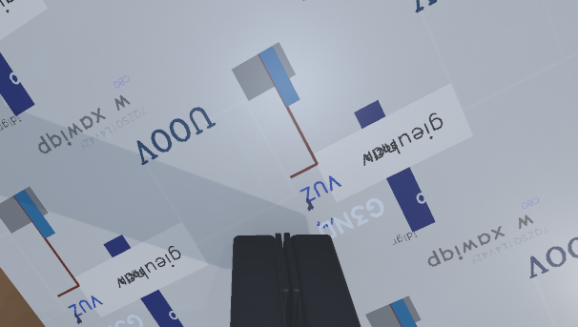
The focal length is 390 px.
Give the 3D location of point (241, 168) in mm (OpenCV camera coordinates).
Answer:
(-13, 1, 105)

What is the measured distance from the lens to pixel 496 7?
0.098 meters

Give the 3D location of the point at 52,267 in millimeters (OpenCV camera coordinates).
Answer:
(-71, 31, 110)

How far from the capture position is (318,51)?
0.099 meters

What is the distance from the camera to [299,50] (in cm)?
9.9

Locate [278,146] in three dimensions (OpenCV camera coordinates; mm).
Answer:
(-3, -5, 104)

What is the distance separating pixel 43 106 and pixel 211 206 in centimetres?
5.2

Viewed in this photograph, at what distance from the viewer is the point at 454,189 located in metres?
0.108

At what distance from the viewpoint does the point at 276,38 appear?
0.098 m

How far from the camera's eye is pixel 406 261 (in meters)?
0.112

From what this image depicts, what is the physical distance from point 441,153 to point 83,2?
99 millimetres

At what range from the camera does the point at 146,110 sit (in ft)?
0.330

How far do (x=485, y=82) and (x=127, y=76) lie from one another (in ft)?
0.298

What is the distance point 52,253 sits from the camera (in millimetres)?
109

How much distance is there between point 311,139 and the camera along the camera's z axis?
104mm
